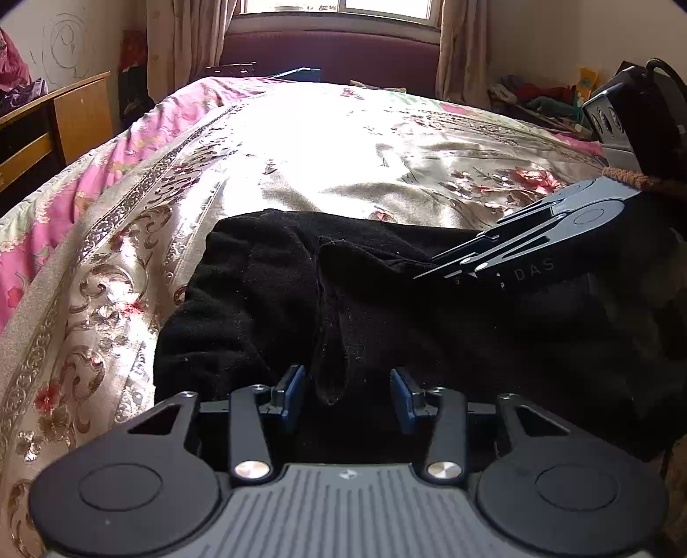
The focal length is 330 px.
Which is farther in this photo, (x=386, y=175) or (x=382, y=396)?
(x=386, y=175)

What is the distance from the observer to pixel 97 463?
0.048m

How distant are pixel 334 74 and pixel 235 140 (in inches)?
66.37

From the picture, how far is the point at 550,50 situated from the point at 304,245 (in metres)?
2.520

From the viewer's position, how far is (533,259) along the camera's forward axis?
13.4 centimetres

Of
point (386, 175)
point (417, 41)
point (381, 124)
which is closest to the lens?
point (386, 175)

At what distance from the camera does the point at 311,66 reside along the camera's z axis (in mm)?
1737

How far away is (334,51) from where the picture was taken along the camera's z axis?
1716 millimetres

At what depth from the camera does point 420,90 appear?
187.2cm

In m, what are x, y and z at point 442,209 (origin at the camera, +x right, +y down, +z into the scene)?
(0.109, -0.078, 0.346)

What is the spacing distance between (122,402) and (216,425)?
0.119 metres

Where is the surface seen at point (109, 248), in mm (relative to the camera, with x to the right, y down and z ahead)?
(-223, -32, 254)

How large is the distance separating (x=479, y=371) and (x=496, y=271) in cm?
5.9

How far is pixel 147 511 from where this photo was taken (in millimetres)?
40

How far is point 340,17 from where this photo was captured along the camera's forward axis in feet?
5.467

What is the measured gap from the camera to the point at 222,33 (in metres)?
1.517

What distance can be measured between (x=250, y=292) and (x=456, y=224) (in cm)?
23.6

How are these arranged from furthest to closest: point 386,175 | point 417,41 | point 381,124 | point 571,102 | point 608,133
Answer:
point 417,41, point 571,102, point 381,124, point 386,175, point 608,133

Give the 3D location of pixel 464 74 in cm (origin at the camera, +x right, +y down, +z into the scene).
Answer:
(78.0, -135.0, 174.5)

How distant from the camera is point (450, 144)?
1.944 feet

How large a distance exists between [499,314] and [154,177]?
0.438 meters

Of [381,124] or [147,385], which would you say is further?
[381,124]

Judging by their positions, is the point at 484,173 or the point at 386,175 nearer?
the point at 386,175
